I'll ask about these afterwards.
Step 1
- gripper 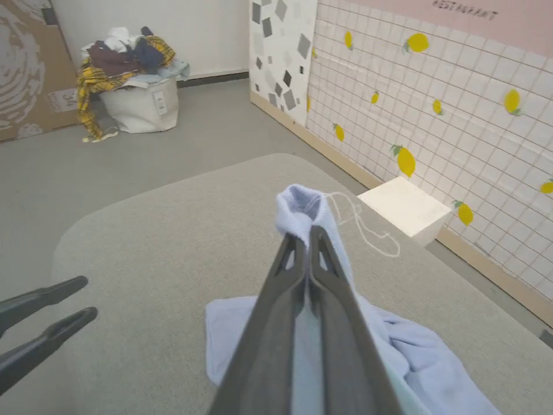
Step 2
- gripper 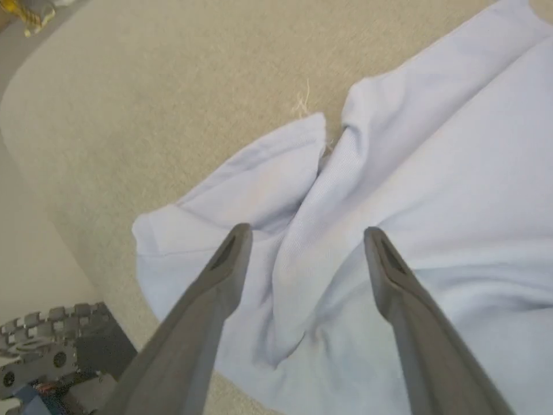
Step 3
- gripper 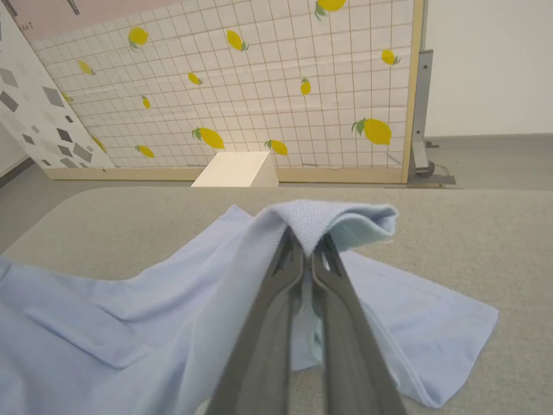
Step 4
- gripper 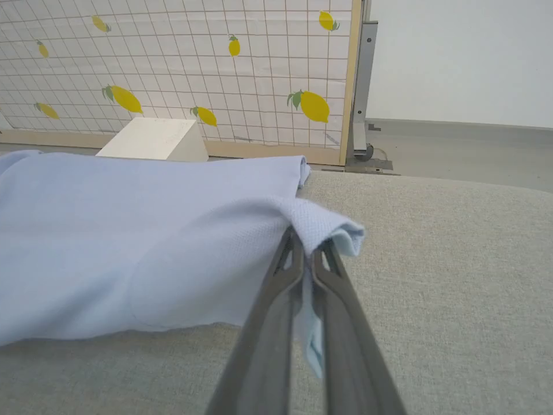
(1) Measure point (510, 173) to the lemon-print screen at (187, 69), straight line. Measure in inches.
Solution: 39.6 in.
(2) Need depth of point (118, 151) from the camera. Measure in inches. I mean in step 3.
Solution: 49.9 in.
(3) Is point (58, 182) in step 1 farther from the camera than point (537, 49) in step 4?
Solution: Yes.
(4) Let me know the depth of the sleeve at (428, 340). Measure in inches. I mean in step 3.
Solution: 9.6 in.
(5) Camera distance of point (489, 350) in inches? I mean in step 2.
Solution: 5.4 in.
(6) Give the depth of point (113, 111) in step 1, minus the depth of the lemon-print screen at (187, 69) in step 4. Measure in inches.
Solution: 23.9 in.
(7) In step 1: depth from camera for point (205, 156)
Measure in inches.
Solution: 53.7 in.
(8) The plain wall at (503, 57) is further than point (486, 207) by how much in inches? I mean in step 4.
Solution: 17.1 in.
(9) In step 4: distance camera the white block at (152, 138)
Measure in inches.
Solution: 33.9 in.
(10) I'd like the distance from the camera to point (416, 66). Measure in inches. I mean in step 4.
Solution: 31.6 in.
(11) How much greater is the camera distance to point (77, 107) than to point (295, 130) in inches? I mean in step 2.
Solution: 3.9 in.
